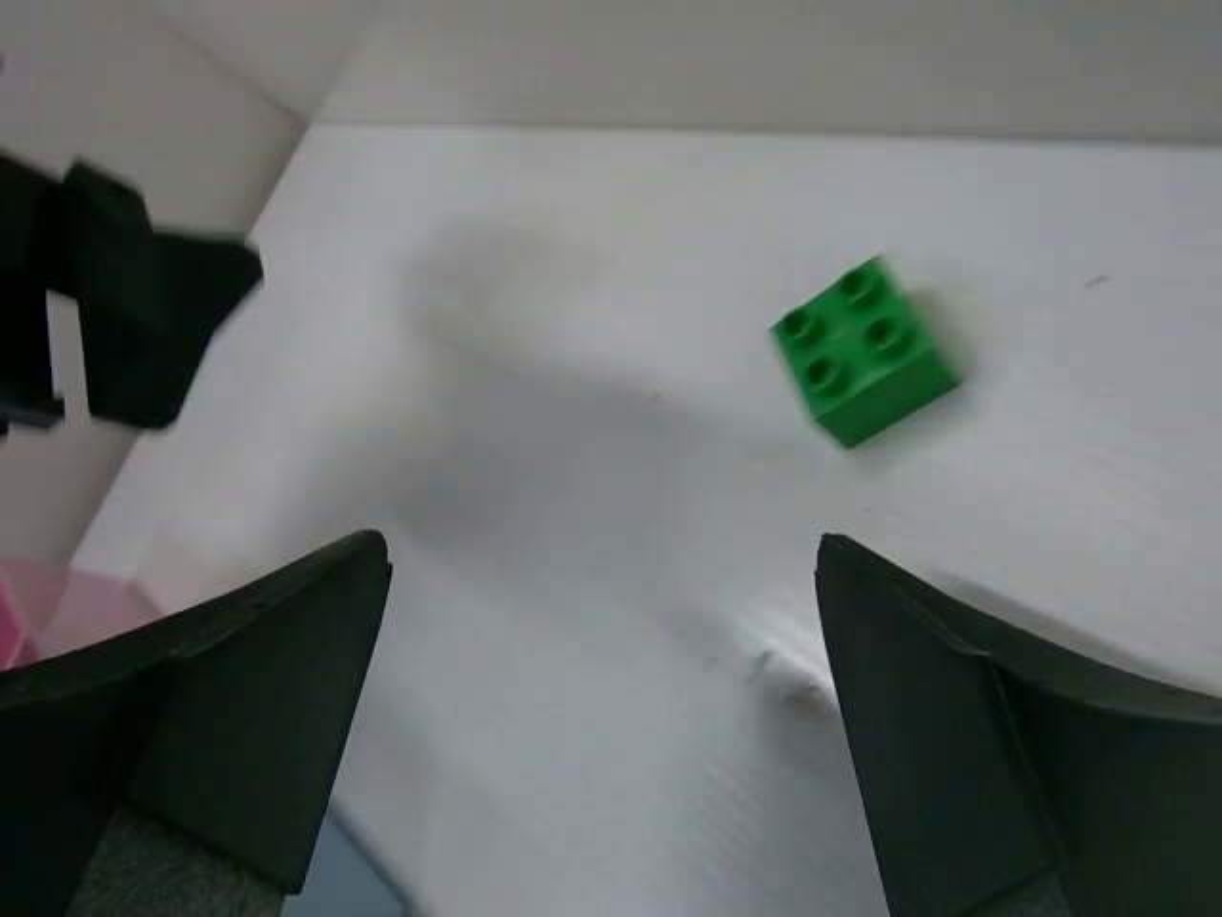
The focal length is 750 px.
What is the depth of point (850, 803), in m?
0.156
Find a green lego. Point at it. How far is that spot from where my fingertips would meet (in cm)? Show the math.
Where the fingertips would meet: pixel (598, 549), depth ~ 14.9 cm
Green lego: pixel (863, 358), depth ~ 16.9 cm
Ahead = object depth - fingertip depth = 16.9 - 14.9 = 2.0 cm
Right of the fingertips ~ 5.9 cm
Down from the fingertips ~ -4.1 cm
Distance = sqrt(ahead**2 + right**2 + down**2) = sqrt(2.0**2 + 5.9**2 + (-4.1)**2) = 7.5 cm
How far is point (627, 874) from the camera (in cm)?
18.2
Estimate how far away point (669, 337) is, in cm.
24.0
